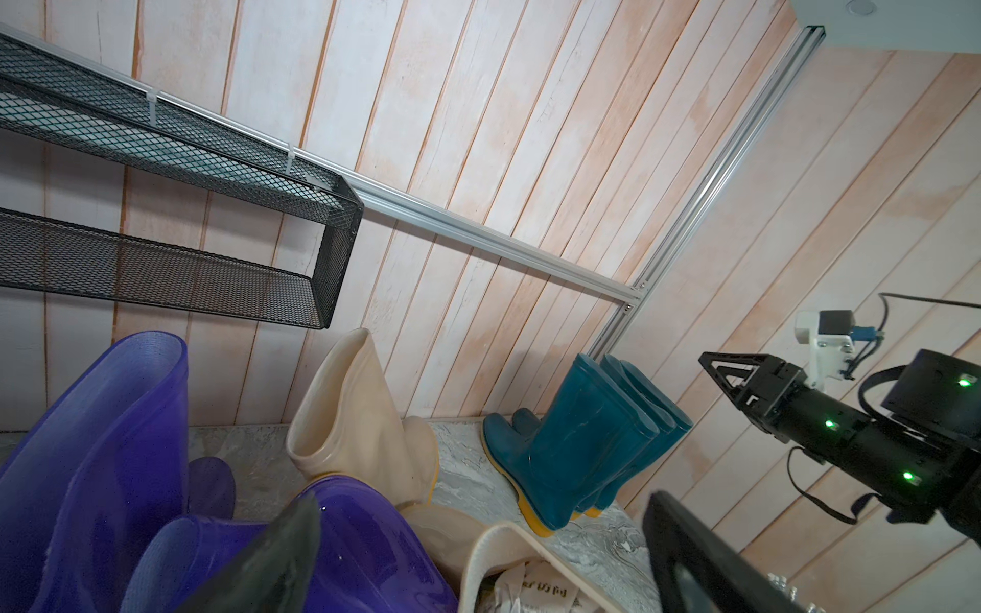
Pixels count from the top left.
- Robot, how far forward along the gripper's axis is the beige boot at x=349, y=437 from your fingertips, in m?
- Approx. 0.162 metres
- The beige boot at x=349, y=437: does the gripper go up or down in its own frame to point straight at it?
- Down
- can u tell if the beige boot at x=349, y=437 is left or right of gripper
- Left
